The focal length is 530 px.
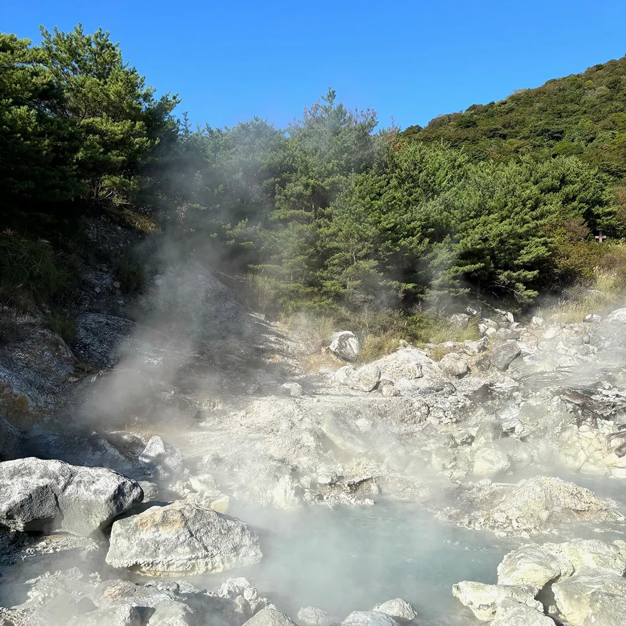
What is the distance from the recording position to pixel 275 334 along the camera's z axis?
1198 cm

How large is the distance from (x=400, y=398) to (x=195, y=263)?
6.16m

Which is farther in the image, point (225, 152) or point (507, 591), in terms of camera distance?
point (225, 152)

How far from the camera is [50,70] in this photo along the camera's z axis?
11.3 metres

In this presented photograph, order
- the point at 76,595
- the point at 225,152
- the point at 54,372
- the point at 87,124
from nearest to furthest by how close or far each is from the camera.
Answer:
1. the point at 76,595
2. the point at 54,372
3. the point at 87,124
4. the point at 225,152

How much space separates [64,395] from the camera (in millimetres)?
7953

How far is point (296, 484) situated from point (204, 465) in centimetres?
135

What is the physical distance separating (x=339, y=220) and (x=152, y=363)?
5.37 meters

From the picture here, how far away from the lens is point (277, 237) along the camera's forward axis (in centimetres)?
1270

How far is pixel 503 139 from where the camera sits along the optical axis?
34562 mm

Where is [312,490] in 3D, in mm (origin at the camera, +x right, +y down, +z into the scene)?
(-11, 2211, 6652)

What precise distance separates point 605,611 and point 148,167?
11.8 m

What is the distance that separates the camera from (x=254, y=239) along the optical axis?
13484mm

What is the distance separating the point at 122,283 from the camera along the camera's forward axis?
11.3 metres

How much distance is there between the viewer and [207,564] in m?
4.89

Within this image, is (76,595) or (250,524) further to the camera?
(250,524)

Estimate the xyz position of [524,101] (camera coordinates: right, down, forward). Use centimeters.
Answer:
(1599, -1595, 4022)

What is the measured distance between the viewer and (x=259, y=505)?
6.35 meters

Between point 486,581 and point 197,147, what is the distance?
11479 mm

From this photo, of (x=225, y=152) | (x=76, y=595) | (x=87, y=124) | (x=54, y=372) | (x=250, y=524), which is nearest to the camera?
(x=76, y=595)

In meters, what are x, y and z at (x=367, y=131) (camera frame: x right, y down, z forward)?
(1.39, -4.65, 13.67)

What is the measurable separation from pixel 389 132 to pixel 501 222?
4194 mm

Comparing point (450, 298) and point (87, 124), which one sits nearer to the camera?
point (87, 124)
